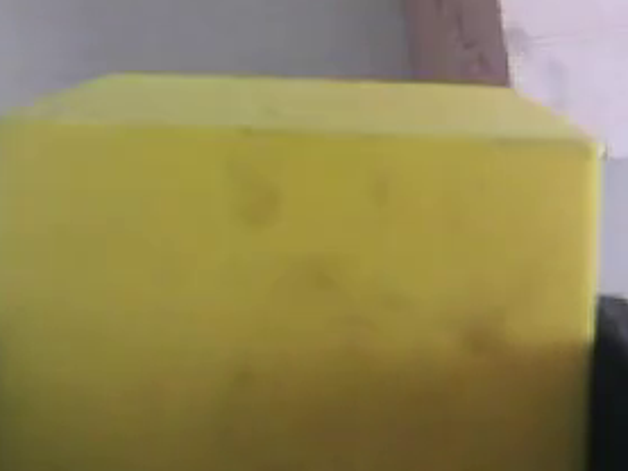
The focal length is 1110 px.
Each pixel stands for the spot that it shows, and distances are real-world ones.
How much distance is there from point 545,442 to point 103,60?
0.724ft

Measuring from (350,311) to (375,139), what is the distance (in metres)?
0.017

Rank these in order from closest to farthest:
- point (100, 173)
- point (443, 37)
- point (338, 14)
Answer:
point (100, 173)
point (443, 37)
point (338, 14)

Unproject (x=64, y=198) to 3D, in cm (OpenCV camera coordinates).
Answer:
(-2.4, -0.4, 10.9)

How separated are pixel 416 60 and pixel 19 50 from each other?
4.42 inches

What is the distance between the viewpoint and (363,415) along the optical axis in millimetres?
115

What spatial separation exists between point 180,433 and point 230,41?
21.2cm

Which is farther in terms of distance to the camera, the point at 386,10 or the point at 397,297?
the point at 386,10

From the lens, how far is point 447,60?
0.947 ft

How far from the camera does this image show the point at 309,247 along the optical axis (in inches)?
4.37

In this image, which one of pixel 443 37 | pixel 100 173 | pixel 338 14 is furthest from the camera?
pixel 338 14

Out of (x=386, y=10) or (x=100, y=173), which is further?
(x=386, y=10)

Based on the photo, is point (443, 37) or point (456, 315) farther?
point (443, 37)

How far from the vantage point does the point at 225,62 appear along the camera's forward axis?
1.027 feet

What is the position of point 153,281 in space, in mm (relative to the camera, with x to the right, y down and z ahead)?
(-16, 5, 111)

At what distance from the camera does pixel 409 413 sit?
0.115m

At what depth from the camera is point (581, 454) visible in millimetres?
111

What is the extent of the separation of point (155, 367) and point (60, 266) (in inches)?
0.54

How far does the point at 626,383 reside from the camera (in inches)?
4.08

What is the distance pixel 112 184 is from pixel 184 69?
8.16 inches

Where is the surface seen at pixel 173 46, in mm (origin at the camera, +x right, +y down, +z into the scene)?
(-40, -53, 311)

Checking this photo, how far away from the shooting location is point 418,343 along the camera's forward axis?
0.113 meters

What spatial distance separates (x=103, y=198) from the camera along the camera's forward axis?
11.0 cm
